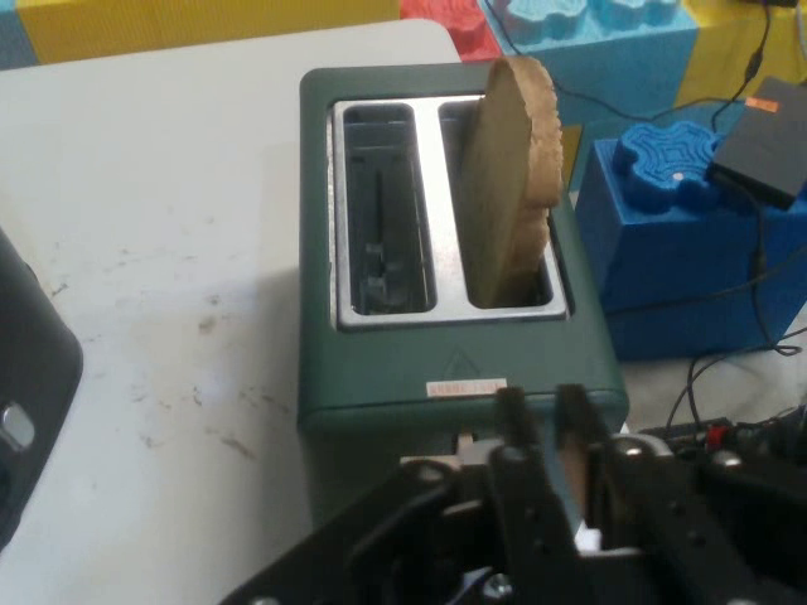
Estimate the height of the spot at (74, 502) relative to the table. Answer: 0.0 cm
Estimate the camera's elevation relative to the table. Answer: 40.2 cm
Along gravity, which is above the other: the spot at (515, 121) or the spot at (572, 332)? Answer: the spot at (515, 121)
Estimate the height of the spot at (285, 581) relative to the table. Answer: 29.3 cm
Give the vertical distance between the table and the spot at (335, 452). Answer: 14.0 cm
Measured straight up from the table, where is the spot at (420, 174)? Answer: 15.6 cm
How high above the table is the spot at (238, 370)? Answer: 0.0 cm
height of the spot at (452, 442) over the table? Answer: 13.9 cm
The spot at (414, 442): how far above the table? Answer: 14.1 cm
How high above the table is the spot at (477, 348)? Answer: 15.8 cm
